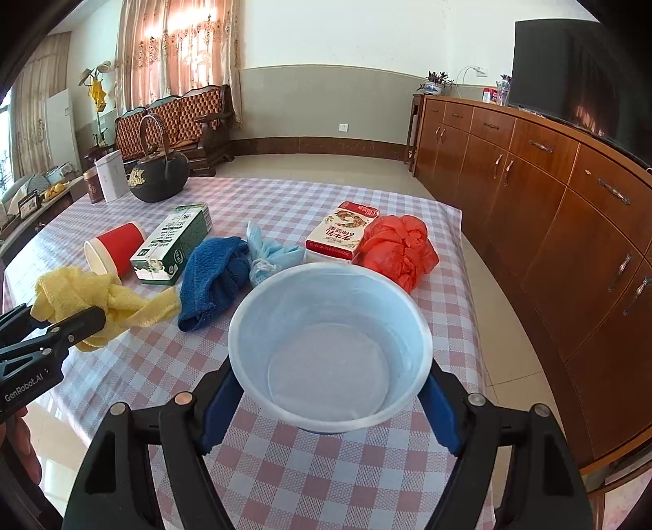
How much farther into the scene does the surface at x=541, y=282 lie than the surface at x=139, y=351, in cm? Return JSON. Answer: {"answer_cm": 50.5}
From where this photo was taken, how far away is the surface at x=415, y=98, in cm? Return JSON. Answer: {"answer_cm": 180.3}
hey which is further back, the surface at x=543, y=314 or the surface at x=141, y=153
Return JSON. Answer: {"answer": "surface at x=141, y=153"}
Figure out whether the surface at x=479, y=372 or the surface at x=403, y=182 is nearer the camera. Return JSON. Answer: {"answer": "surface at x=479, y=372"}
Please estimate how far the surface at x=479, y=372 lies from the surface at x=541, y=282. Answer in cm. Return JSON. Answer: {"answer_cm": 82.8}
